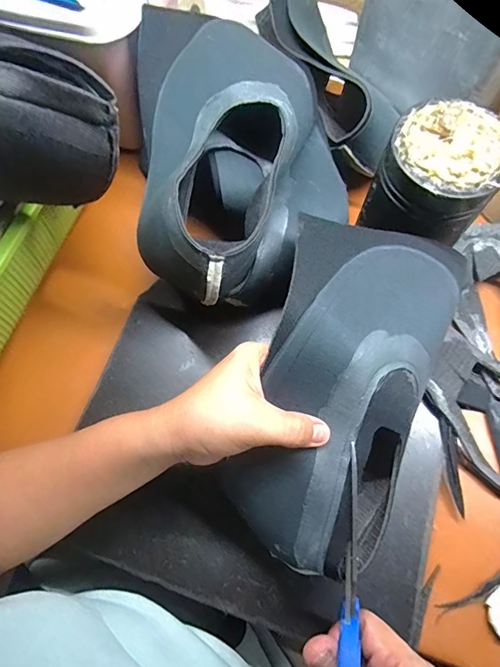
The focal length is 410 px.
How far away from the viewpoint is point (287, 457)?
280mm

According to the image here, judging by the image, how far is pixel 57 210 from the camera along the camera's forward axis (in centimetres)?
40.0

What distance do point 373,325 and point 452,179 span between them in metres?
0.128

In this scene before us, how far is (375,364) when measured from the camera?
0.278m

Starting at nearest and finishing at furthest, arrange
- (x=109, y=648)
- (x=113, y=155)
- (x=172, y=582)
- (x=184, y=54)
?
(x=109, y=648)
(x=113, y=155)
(x=172, y=582)
(x=184, y=54)

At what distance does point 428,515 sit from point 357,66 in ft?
1.483

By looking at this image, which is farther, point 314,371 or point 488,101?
point 488,101

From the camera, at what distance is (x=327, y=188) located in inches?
14.98

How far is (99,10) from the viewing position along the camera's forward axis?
1.157ft

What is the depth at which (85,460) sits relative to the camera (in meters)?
0.274

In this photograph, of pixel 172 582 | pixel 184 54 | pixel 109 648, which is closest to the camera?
pixel 109 648

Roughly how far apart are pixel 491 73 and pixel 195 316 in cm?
33.7

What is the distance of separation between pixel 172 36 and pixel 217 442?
0.368 meters

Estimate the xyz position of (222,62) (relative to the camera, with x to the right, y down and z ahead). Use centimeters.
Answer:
(-2.6, -25.0, 39.0)

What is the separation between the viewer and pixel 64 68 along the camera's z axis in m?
0.281

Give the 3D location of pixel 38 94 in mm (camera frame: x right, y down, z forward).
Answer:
(-128, -144, 251)

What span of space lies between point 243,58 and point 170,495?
0.398 meters

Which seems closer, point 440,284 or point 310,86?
point 440,284

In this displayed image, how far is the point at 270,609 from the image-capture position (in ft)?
1.026

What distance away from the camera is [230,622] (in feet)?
1.205

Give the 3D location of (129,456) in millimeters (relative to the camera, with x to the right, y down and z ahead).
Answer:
(-81, 83, 270)

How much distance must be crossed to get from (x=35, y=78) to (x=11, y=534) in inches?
11.62

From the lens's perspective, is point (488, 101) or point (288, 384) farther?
point (488, 101)
